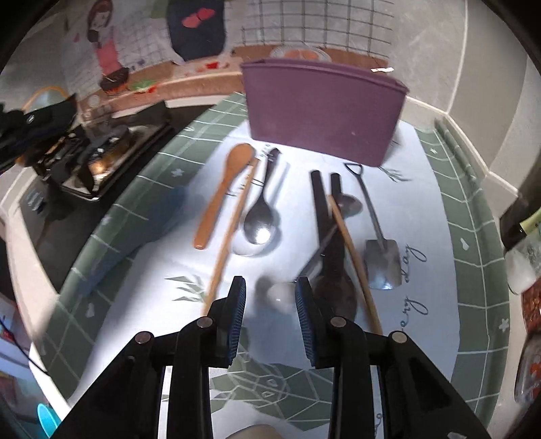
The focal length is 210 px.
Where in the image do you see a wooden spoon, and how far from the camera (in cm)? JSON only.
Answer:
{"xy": [223, 192], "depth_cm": 20.5}

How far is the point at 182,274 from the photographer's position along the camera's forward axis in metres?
0.156

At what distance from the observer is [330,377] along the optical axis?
10.7 centimetres

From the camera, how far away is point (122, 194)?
21.2 centimetres

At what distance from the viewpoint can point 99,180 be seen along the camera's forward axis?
233 millimetres

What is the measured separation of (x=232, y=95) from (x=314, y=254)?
15.41 inches

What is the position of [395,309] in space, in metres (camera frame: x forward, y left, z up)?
(0.129, -0.096, -0.061)

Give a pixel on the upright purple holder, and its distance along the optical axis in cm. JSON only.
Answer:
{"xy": [321, 108], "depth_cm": 19.1}

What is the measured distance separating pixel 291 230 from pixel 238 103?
1.029 feet

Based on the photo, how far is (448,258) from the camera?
0.485ft

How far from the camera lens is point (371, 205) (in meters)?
0.189

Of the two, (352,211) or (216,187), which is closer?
(352,211)

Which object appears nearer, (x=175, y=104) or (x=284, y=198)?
(x=284, y=198)

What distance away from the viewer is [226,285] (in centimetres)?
15.1

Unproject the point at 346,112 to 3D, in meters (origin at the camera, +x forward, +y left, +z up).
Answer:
(0.184, -0.080, 0.124)

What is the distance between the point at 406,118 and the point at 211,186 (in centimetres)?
38.3

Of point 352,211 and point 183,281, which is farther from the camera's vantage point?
point 352,211

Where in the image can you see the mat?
[473, 243]

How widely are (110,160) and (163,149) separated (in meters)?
0.106

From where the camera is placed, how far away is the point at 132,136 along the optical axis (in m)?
0.291
